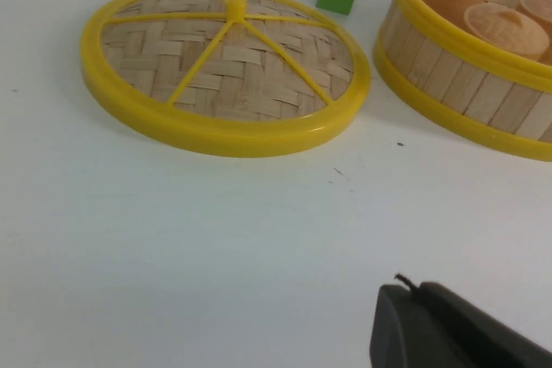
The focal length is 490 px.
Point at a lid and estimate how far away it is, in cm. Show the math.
Pixel: (230, 74)
Endpoints: (84, 70), (368, 78)
Size in pixels = sqrt((368 - 84)**2 + (78 - 70)**2) = 284 px
Actual size ~ 20.9 cm
Distance = focal length * actual size / size in pixels = 490 * 20.9 / 284 = 36.1 cm
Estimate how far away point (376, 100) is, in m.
0.387
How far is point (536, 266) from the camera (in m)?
0.284
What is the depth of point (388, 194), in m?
0.310
